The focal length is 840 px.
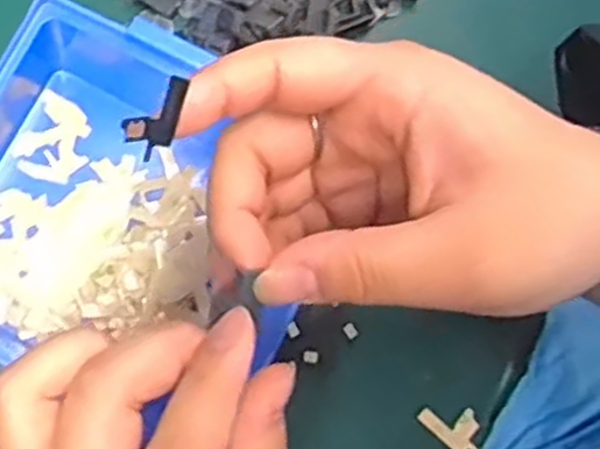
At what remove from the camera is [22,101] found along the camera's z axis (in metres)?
0.338

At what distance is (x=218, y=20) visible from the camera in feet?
1.167

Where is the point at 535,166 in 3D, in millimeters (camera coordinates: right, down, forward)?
(58, -16, 226)

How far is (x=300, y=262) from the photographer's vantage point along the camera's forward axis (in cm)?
22.6

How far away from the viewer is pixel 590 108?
0.317 m

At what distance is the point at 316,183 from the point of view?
25.8 cm

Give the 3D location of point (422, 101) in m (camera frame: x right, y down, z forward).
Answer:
(0.030, -0.032, 0.221)

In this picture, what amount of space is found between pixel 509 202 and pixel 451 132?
2.2 cm

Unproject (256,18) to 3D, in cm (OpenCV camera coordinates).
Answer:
(-1.9, -8.8, 35.0)

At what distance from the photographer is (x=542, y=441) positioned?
0.484 meters

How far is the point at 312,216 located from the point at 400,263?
2.22 inches

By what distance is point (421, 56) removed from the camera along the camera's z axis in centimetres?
22.9

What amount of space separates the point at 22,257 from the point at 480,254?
19.1 cm

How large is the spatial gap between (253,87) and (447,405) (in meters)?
0.195

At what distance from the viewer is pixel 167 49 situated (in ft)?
0.951

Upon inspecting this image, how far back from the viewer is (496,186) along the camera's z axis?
0.722ft
